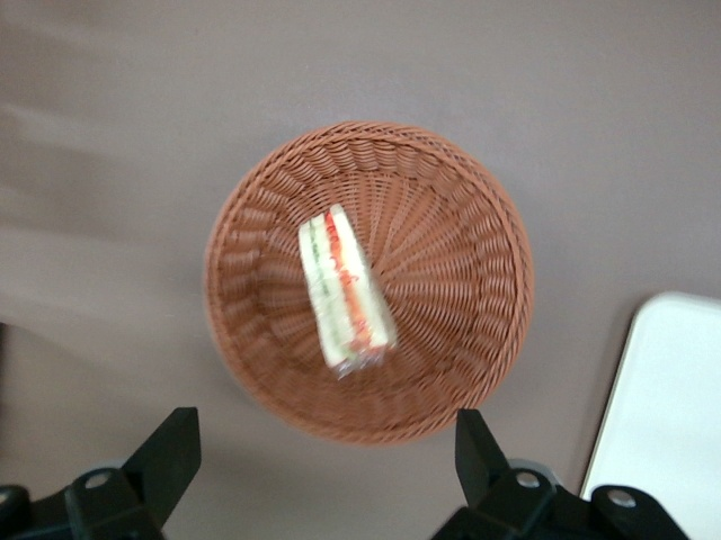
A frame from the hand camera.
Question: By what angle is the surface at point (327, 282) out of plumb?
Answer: roughly 49 deg

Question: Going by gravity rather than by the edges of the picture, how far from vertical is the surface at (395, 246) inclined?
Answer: roughly 87 deg

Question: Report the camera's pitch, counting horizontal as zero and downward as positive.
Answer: roughly 82 deg

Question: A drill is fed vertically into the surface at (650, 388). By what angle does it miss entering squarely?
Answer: roughly 0 deg

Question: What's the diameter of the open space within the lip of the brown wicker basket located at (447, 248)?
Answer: roughly 27.2 cm

